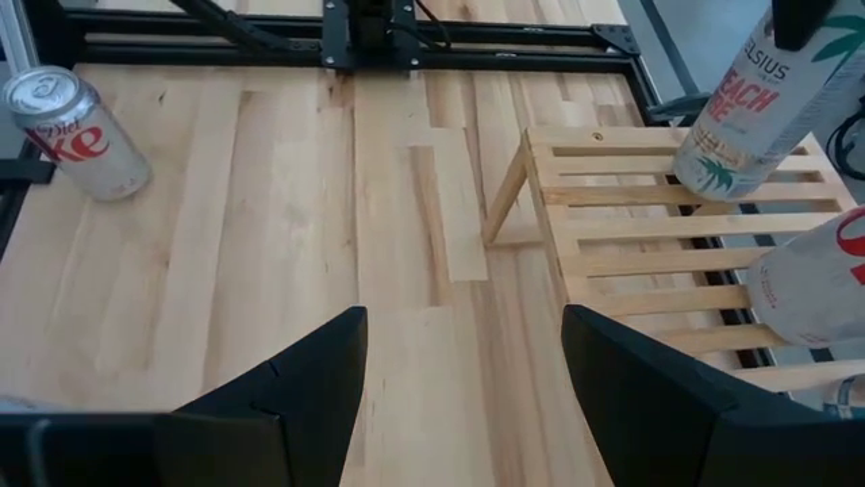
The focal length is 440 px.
**Question:** Look at the white can seen at (781, 83). Is the silver-and-red can seen at (70, 126) farther from the camera than that, or closer? Answer in JSON.
**Answer:** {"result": "farther"}

**Question:** The white can seen at (781, 83): which way does the silver-and-red can seen at (70, 126) have to move to get there, right or left? Answer in JSON.
**Answer:** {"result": "right"}

**Question:** Up or down: which image direction moves the gripper toward the white can seen at (781, 83)? Answer in JSON.
**Answer:** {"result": "up"}

